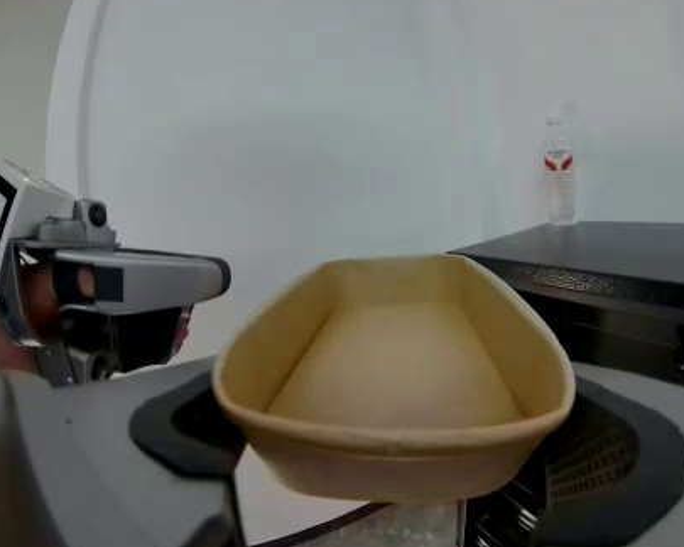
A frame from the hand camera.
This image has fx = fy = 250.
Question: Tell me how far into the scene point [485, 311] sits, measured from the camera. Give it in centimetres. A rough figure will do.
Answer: 12 centimetres from the camera.

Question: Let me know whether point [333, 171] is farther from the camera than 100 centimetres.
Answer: no

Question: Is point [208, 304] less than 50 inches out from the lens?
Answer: yes

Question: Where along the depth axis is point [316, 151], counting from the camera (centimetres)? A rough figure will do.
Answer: Maybe 58 centimetres.

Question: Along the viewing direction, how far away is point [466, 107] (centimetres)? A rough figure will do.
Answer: Around 55 centimetres.

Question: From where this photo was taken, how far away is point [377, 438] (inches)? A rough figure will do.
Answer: Around 2 inches.

